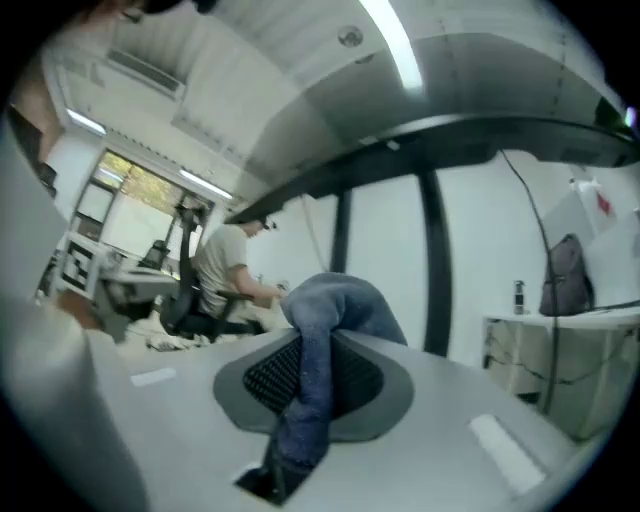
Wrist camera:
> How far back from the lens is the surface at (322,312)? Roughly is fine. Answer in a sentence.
In this image, the depth of the surface at (322,312) is roughly 10 cm.
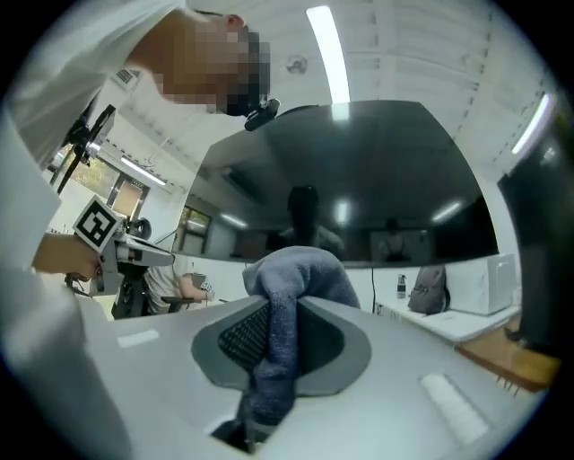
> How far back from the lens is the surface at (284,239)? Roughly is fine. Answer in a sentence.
In this image, the depth of the surface at (284,239) is roughly 27 cm.
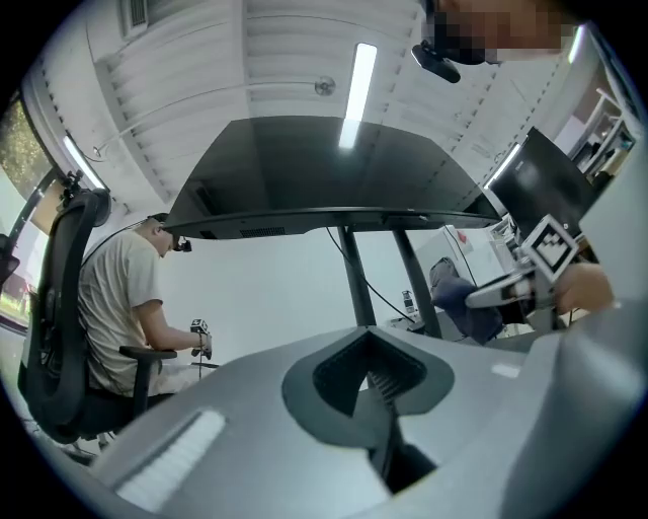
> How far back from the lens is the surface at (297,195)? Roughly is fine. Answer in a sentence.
In this image, the depth of the surface at (297,195) is roughly 35 cm.
